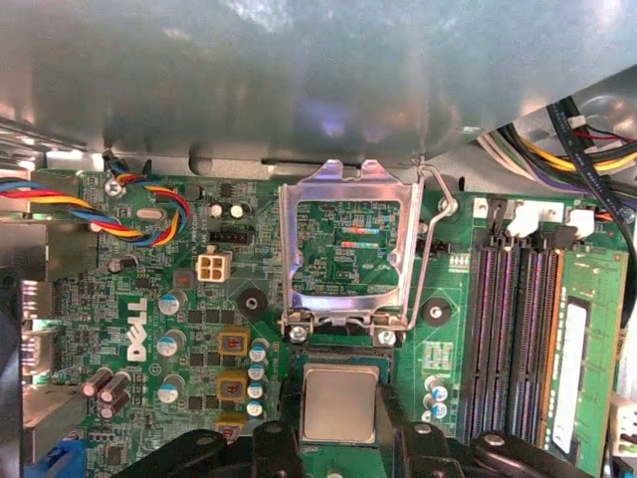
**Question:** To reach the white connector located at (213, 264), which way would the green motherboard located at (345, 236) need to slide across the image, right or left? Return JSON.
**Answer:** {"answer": "left"}

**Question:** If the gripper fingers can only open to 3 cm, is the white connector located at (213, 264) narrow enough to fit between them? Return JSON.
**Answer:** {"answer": true}

